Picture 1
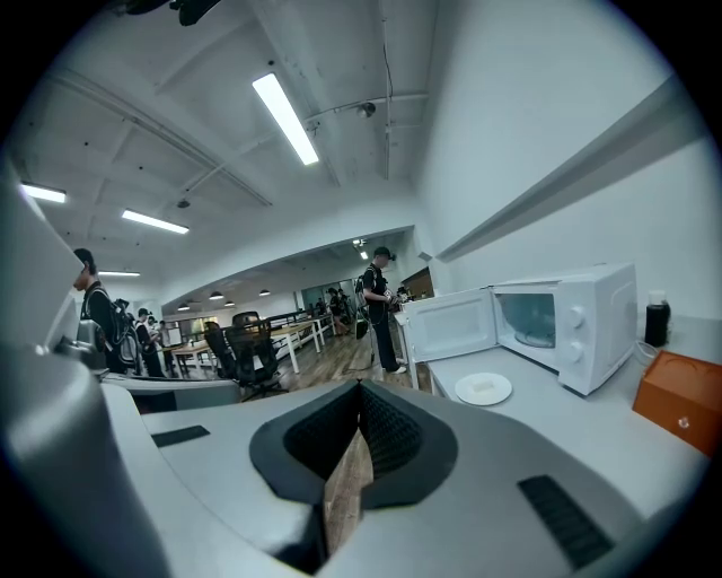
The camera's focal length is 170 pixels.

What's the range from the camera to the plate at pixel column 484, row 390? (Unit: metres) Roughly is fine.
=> About 0.4 m from the camera.
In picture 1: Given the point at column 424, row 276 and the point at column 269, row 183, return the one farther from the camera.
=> The point at column 424, row 276 lies farther out.
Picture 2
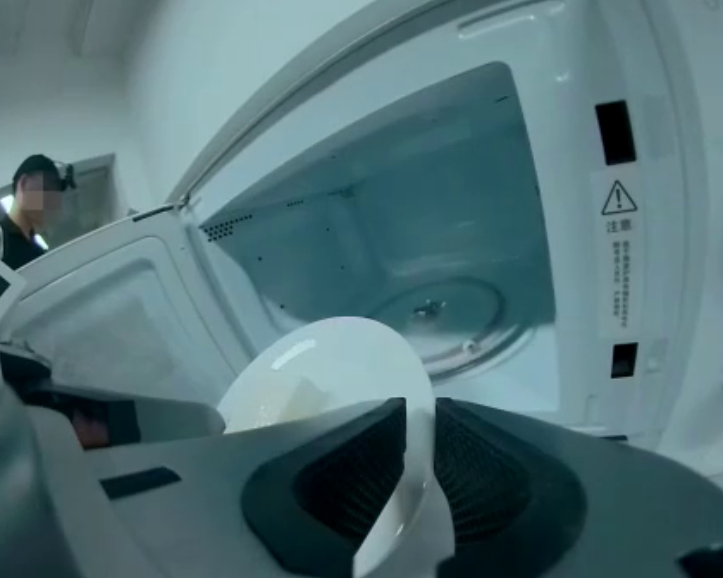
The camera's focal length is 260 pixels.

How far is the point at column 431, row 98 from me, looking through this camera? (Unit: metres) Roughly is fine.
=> That's 0.1 m.
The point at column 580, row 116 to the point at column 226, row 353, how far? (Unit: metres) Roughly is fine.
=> It comes to 0.3 m.
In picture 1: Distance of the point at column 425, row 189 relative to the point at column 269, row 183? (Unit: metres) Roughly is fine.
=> Just about 2.7 m.
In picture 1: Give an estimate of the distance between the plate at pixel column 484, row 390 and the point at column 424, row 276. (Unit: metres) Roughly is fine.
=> About 3.5 m.
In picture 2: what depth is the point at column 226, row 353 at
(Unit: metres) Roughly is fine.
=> 0.3 m, roughly.
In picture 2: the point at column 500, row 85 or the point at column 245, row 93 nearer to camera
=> The point at column 500, row 85, I think.
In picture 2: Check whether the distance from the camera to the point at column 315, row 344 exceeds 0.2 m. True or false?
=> false
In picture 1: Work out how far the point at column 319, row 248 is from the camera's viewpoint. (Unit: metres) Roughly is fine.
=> The point at column 319, row 248 sits about 3.2 m away.
